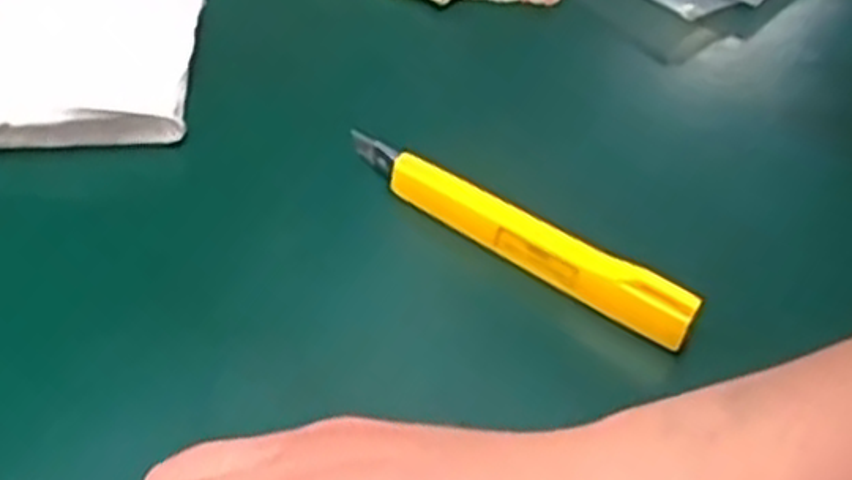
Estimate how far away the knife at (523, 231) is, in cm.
35.9
